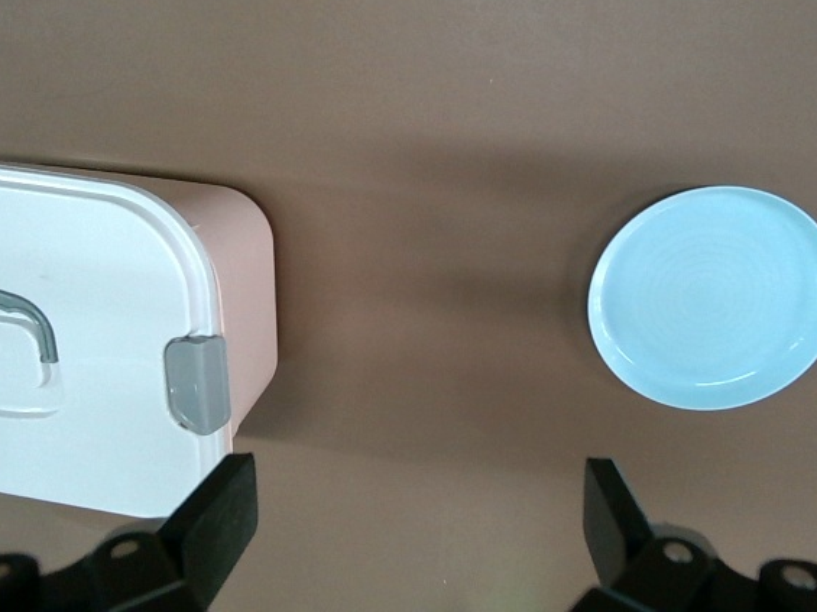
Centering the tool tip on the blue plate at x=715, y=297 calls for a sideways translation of 21.3 centimetres to the right.
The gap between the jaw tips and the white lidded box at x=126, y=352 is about 27.3 centimetres.
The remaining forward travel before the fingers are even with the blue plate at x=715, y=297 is 27.6 centimetres.
